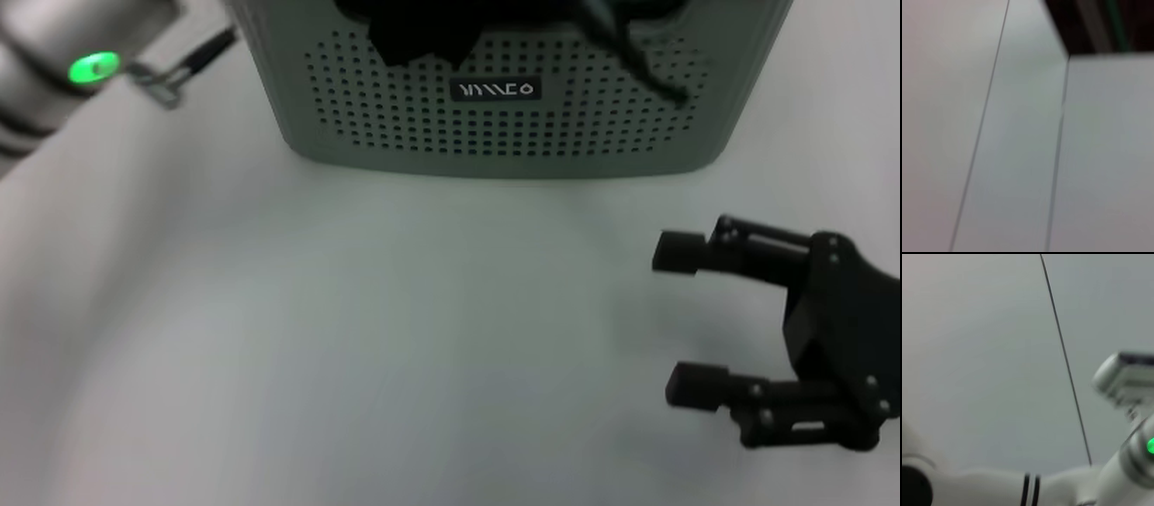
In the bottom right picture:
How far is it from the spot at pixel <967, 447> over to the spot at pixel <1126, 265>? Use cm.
48.5 centimeters

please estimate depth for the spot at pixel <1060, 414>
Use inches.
35.3 inches

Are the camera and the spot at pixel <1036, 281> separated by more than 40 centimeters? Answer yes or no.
Yes

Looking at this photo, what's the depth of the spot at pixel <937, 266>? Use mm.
986 millimeters

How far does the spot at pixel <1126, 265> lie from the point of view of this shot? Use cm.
91.7 centimeters

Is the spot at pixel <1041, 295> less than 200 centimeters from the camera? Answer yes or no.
Yes

